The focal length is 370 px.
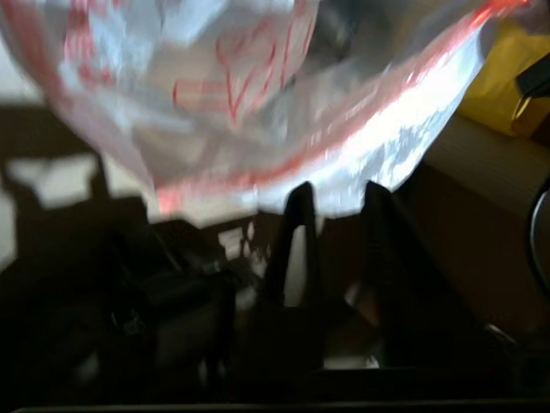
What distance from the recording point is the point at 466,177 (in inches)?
30.82

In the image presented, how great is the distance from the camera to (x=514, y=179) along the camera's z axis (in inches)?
27.96

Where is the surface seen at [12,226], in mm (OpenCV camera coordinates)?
(-353, 27, 533)

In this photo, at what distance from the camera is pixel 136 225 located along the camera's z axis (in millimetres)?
653

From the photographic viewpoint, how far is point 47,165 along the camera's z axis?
522mm

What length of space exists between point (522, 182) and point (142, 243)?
0.724m

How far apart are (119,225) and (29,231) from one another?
121 millimetres

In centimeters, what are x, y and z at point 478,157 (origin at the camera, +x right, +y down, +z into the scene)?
(42.4, -10.3, 74.9)

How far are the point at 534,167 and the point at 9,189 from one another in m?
0.859

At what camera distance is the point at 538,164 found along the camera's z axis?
67.6cm

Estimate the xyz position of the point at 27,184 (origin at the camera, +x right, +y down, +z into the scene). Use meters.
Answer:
(-0.325, -0.029, 0.519)

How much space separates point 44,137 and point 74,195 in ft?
0.313

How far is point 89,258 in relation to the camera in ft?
2.058

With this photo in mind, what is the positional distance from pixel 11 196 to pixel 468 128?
0.813 metres

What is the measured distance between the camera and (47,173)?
0.527 meters

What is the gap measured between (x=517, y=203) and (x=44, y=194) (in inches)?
32.63

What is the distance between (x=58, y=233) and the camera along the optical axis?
0.578 meters

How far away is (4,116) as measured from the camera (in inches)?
18.38
